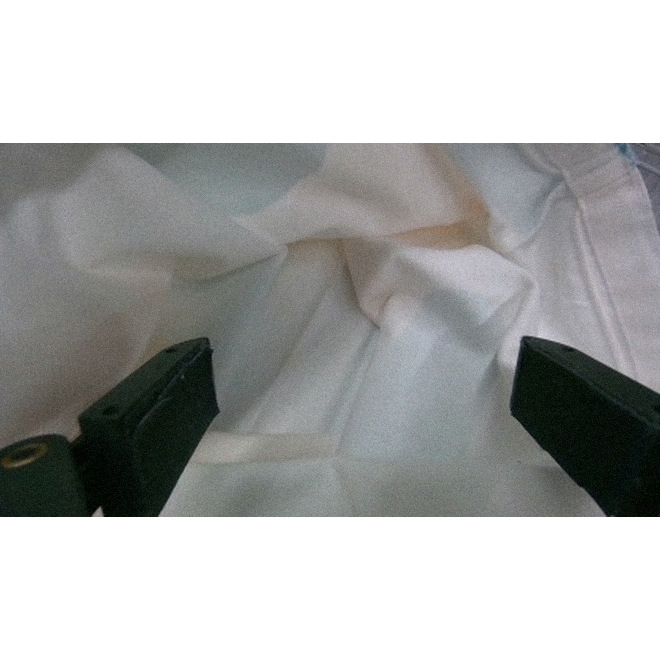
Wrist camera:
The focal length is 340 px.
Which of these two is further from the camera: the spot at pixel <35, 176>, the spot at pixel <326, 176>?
the spot at pixel <326, 176>
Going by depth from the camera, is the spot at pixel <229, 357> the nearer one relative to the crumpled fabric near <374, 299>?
yes
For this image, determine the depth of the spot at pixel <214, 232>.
0.140m
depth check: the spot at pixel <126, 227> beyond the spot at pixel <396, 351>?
no
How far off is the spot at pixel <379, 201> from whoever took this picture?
0.172m
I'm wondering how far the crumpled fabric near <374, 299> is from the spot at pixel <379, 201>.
0.053m
